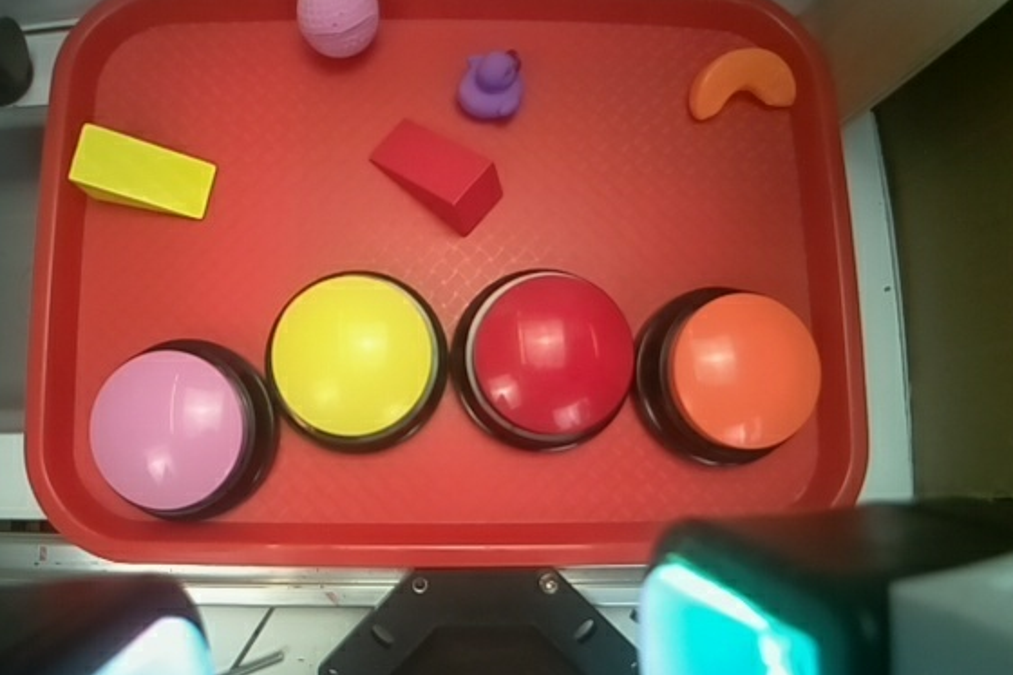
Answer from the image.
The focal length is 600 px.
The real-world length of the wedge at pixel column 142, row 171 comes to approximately 66mm.
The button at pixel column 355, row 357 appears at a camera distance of 258mm.
